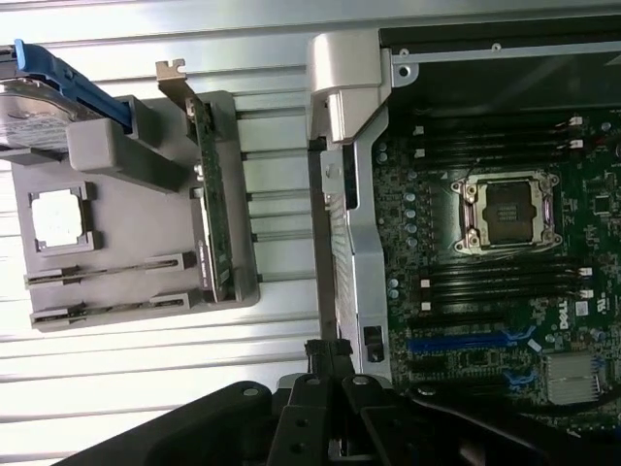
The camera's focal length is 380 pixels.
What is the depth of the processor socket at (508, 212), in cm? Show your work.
Real span ≈ 8.5 cm
Endpoints: (462, 215), (552, 210)
Span in the image = √((552 − 462)² + (215 − 210)²) = 90 px
Depth = focal length × real span ÷ span in the image = 380 × 8.5 ÷ 90 = 35.9 cm
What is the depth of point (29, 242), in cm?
36.0
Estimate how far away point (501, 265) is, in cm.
35.5
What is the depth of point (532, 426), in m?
0.08
